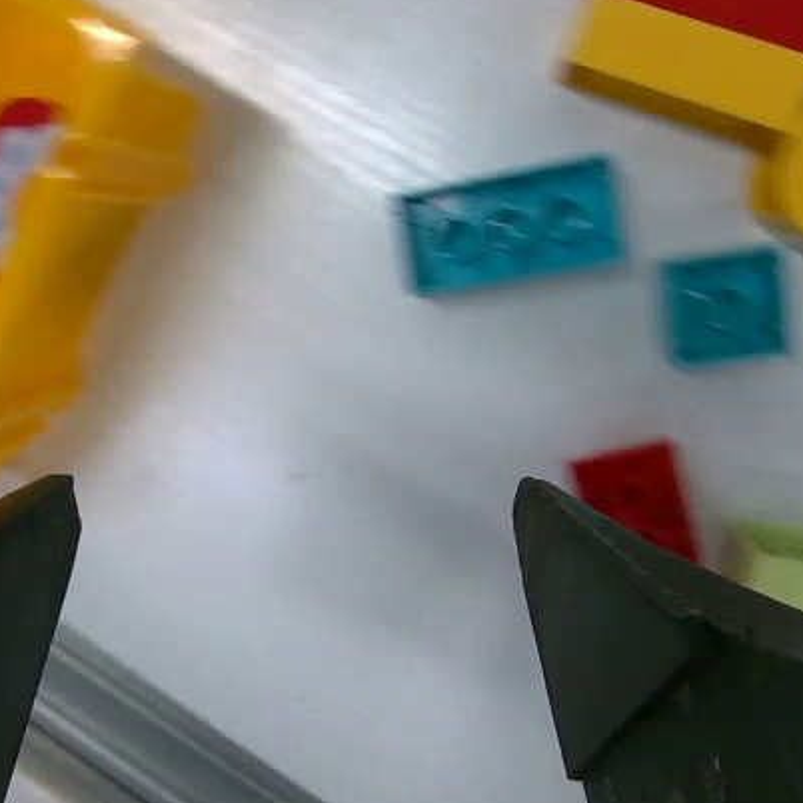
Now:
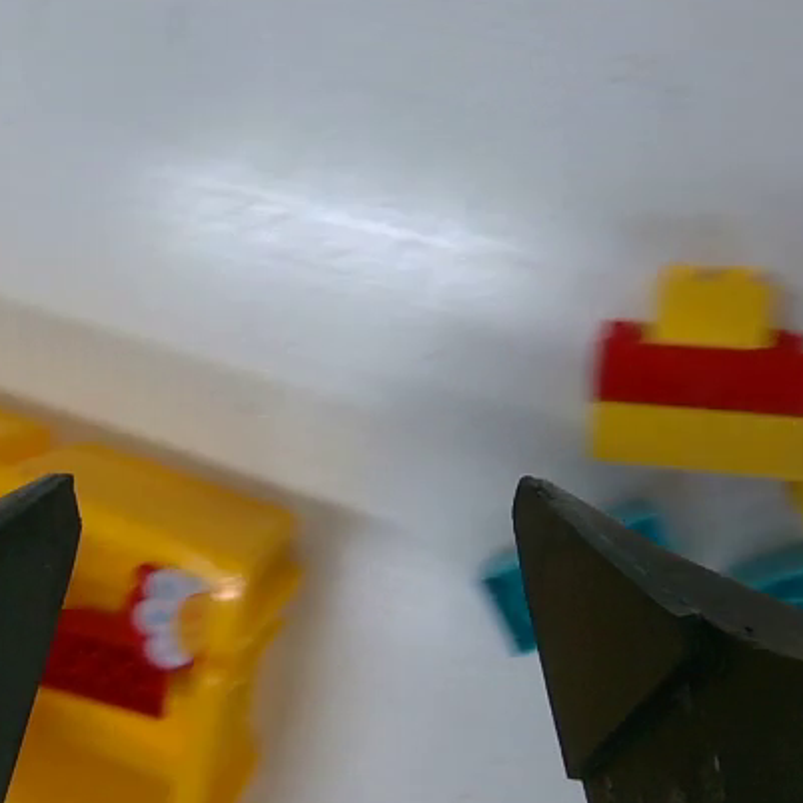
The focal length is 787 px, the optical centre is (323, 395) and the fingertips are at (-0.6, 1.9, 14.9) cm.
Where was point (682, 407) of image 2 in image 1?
[690, 16]
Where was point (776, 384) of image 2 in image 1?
[800, 9]
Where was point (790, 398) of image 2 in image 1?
out of view
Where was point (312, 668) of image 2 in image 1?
[170, 298]
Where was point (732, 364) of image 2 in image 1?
out of view
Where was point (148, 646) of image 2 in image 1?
out of view
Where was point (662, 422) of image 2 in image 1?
[661, 29]
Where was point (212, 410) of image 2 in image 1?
out of view
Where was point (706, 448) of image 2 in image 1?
[699, 72]
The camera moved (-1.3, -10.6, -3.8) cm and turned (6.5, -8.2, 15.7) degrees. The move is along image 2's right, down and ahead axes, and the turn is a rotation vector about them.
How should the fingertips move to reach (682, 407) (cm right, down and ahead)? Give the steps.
Same point in image 1: (690, 16)
Lens distortion: small
With the camera's turn undone = (690, 16) rotated by (-6.5, 8.2, -15.7) degrees = (701, -2)
Shift in y = -2 - 407 = -409 px
Pixels from centre = -2 - 395 = -397 px
Depth = (focal length * move down - pixels from centre * move ahead) / shift = (787 * (-10.6) - (-397) * (-3.8)) / (-409) = (-8342.2 - 1508.6) / (-409) = -9850.8 / (-409) = 24.1 cm
Right of the camera = (x - centre x) * depth / focal length = (682 - 323) * 24.1 / 787 = 11.0 cm
Down from the camera = (y - centre y) * depth / focal length = (407 - 395) * 24.1 / 787 = 0.4 cm
From the fingertips = (right, down, depth) - fingertips = (11.0, 0.4, 24.1) - (-0.6, 1.9, 14.9) = (11.6, -1.5, 9.2) cm
Is that point where the fingertips would close? no
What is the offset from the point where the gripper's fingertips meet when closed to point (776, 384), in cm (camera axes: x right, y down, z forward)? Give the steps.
Same point in image 1: (800, 9)
Lens distortion: small
With the camera's turn undone = (800, 9) rotated by (-6.5, 8.2, -15.7) degrees = (813, -46)
Shift in y = -46 - 384 = -430 px
Pixels from centre = -46 - 395 = -441 px
Depth = (focal length * move down - pixels from centre * move ahead) / shift = (787 * (-10.6) - (-441) * (-3.8)) / (-430) = (-8342.2 - 1675.8) / (-430) = -10018 / (-430) = 23.3 cm
Right of the camera ≈ 13.6 cm
Down from the camera ≈ -0.3 cm
From the fingertips = (right, down, depth) - fingertips = (13.6, -0.3, 23.3) - (-0.6, 1.9, 14.9) = (14.2, -2.2, 8.4) cm
Is that point where the fingertips would close? no
